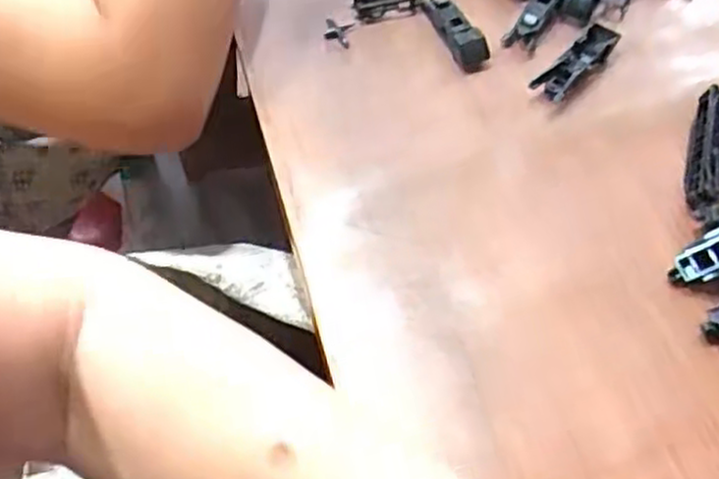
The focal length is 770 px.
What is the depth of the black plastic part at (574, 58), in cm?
45.3
